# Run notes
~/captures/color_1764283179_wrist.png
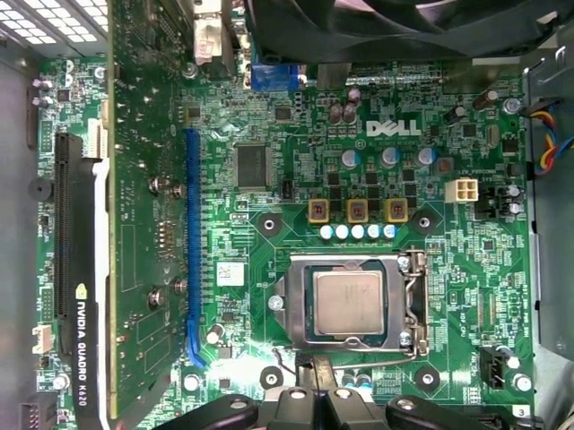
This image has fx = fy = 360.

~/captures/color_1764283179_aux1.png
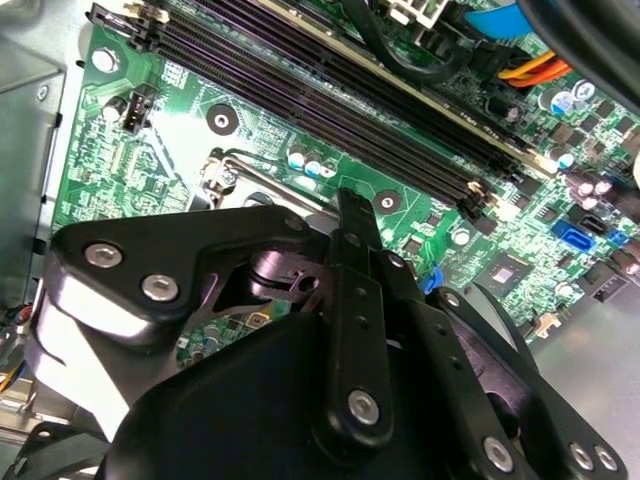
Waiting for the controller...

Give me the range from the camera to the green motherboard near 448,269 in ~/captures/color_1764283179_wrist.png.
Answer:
around 17.1 centimetres
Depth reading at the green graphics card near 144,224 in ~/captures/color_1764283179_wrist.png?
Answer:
around 12.3 centimetres
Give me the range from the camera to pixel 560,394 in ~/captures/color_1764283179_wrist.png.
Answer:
around 17.5 centimetres
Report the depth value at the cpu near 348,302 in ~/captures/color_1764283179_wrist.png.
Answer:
around 16.6 centimetres
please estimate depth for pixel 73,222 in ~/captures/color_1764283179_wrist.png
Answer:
around 10.7 centimetres
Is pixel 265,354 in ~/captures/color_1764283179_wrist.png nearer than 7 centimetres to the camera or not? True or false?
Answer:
false
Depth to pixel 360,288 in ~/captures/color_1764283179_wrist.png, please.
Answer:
around 16.6 centimetres
